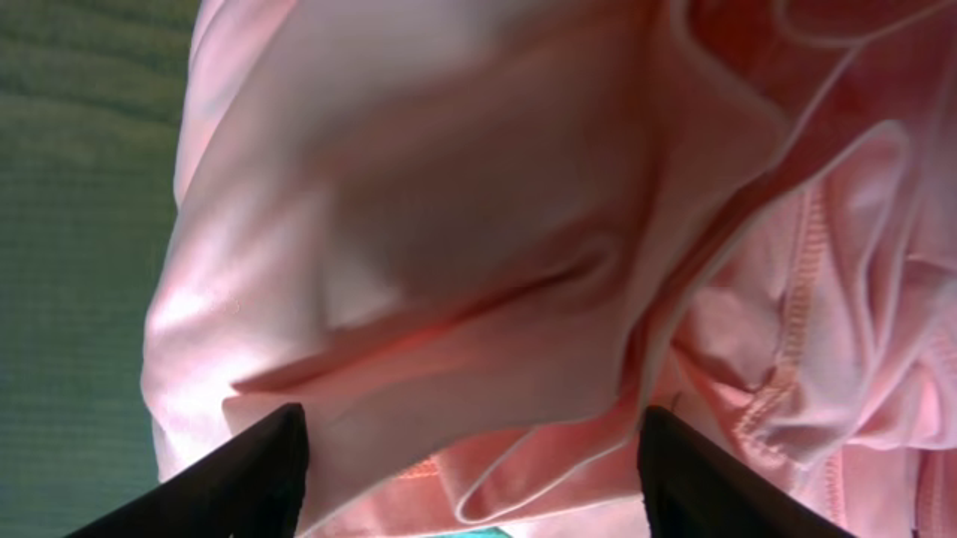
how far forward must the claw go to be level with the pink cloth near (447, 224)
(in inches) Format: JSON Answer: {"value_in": 1.5}
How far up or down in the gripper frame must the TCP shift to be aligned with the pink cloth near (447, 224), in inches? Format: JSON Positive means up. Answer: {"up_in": 1.3}
